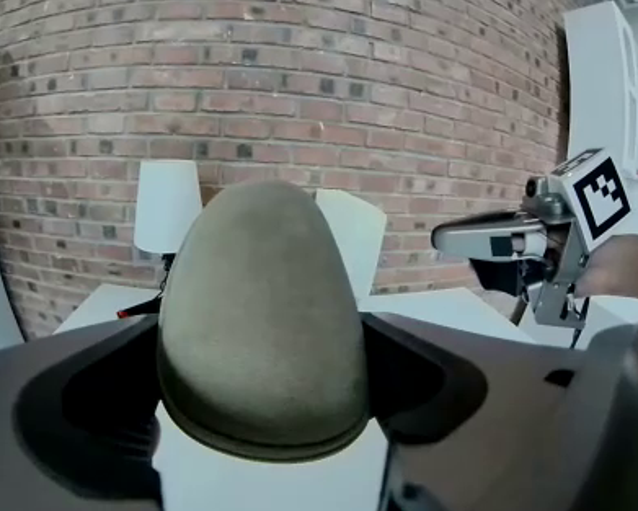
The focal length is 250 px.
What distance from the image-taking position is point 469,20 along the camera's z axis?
533mm

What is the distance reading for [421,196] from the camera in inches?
28.82

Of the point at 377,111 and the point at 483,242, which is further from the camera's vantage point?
the point at 377,111

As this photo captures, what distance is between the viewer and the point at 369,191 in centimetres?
67.6

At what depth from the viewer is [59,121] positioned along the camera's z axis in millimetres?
351

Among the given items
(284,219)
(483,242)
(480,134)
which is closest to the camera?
(284,219)

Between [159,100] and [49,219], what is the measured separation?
492 mm

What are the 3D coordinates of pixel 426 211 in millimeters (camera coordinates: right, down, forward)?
(341, -127, 759)

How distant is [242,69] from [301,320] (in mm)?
610

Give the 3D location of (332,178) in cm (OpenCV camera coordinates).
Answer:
(3.8, -19.9, 63.0)

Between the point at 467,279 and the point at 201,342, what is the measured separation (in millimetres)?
1082

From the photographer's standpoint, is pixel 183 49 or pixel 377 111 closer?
pixel 183 49

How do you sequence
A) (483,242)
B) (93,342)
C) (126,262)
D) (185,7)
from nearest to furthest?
(93,342), (483,242), (185,7), (126,262)

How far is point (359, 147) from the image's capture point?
0.61 meters

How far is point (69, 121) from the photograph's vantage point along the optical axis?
362 millimetres

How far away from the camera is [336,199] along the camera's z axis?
51.9 cm

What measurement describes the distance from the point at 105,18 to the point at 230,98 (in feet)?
1.37

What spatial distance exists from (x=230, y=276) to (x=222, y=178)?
552 mm

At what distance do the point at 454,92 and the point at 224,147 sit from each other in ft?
2.31

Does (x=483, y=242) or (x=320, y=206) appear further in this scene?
(x=320, y=206)

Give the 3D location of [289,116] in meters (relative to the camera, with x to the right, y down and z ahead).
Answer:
(-0.063, -0.335, 0.531)

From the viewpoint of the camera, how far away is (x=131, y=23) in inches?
12.12

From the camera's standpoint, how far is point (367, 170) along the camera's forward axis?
647 mm
